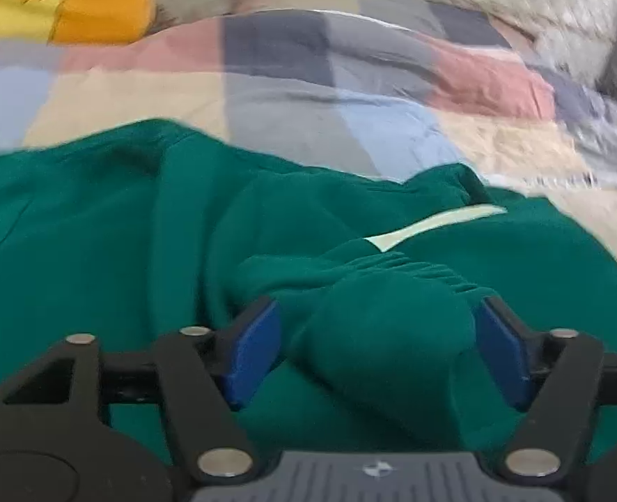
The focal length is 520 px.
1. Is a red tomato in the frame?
nope
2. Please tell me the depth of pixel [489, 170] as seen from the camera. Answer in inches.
around 26.8 inches
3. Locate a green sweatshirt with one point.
[54, 251]
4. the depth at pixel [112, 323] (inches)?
around 12.3 inches
